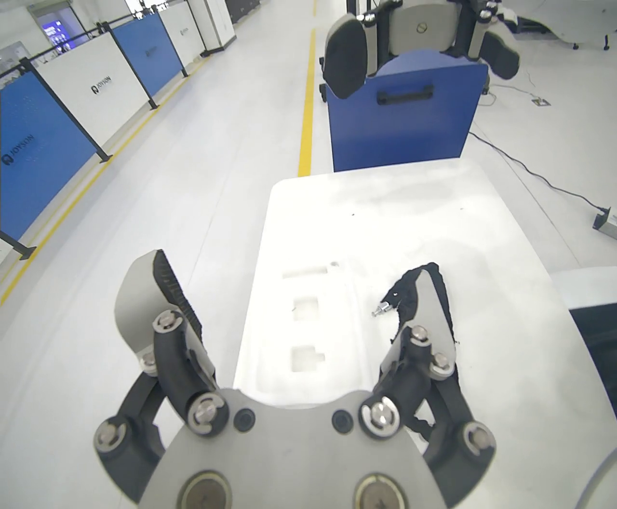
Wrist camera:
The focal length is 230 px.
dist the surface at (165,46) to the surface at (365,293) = 552.6 cm.
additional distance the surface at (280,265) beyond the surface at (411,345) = 43.0 cm.
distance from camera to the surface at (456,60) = 54.7 cm.
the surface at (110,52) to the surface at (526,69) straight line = 492.0 cm.
